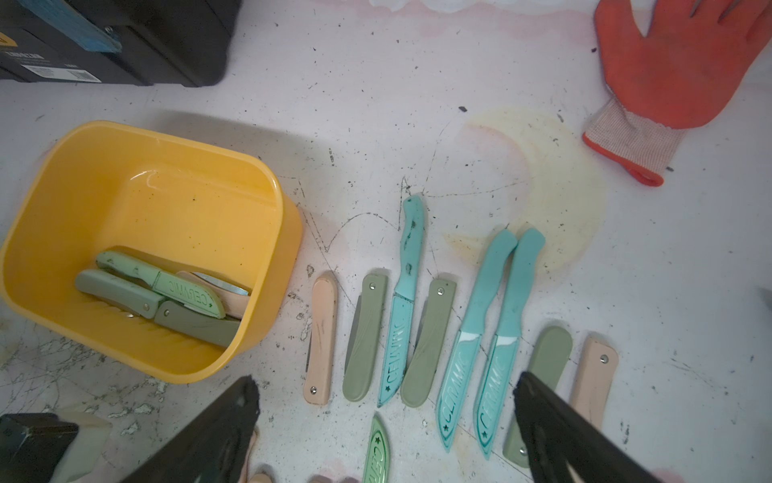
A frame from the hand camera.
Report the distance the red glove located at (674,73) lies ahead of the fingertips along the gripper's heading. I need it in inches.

8.0 inches

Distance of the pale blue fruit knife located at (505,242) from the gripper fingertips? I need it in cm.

17.6 centimeters

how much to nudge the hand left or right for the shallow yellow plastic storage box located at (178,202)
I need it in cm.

22.0 centimeters left

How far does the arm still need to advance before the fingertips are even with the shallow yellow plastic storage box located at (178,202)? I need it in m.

0.210 meters

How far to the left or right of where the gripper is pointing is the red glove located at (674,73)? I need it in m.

0.247 meters right

